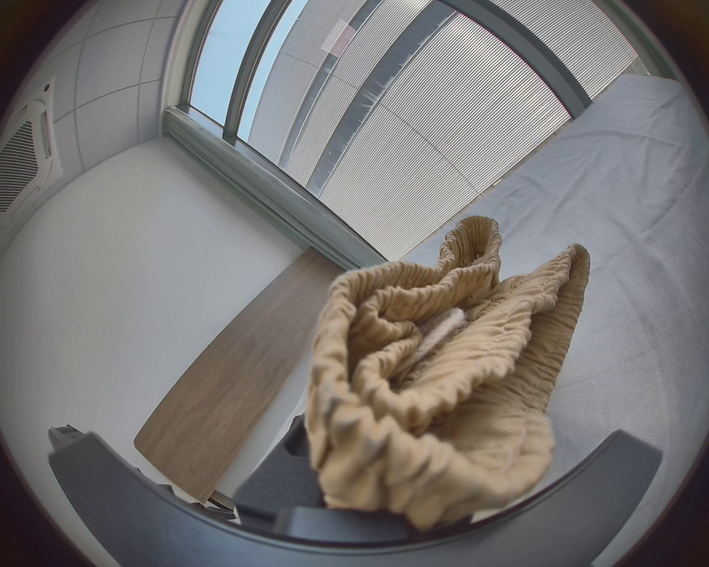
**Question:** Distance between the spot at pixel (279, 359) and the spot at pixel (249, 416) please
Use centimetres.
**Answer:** The estimated distance from the spot at pixel (249, 416) to the spot at pixel (279, 359) is 30.4 centimetres.

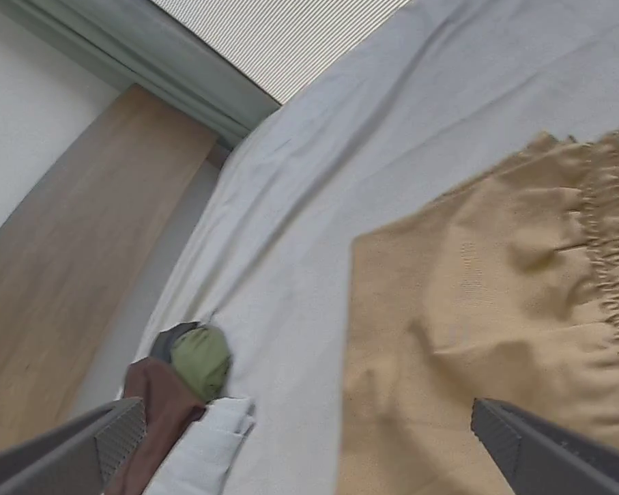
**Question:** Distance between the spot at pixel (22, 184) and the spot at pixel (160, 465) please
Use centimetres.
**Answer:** The estimated distance from the spot at pixel (160, 465) to the spot at pixel (22, 184) is 94.0 centimetres.

